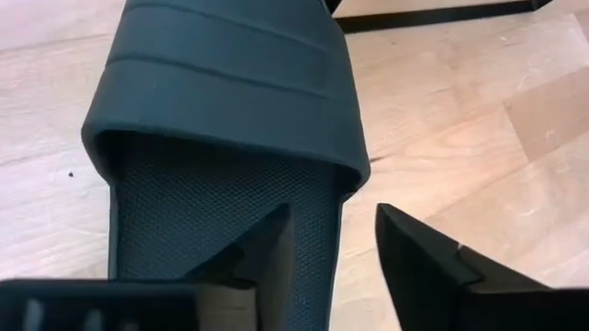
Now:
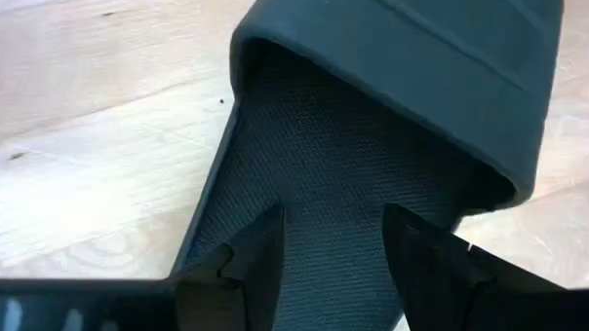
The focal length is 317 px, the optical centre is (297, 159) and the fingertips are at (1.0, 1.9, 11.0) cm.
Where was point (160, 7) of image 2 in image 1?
[0, 82]
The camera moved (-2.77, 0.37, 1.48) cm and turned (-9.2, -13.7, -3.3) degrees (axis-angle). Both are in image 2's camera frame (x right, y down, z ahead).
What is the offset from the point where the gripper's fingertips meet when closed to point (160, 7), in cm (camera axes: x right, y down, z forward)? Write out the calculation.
Same point in image 1: (0, 82)
Lens distortion: small
Without the rotation = (0, 82) rotated by (9.2, 13.7, 3.3) degrees = (113, 30)
Shift in x = 113 - 160 = -47 px
Pixels from centre = 113 - 297 = -184 px
Depth = (focal length * move right - pixels from centre * move ahead) / shift = (317 * (-2.77) - (-184) * 1.48) / (-47) = (-878.09 - (-272.32)) / (-47) = -605.77 / (-47) = 12.9 cm
Right of the camera = (x - centre x) * depth / focal length = (160 - 297) * 12.9 / 317 = -5.6 cm
Down from the camera = (y - centre y) * depth / focal length = (7 - 159) * 12.9 / 317 = -6.2 cm
From the fingertips = (right, down, depth) - fingertips = (-5.6, -6.2, 12.9) - (1.0, 1.9, 11.0) = (-6.6, -8.1, 1.9) cm
Would the fingertips close on that exact spot? no
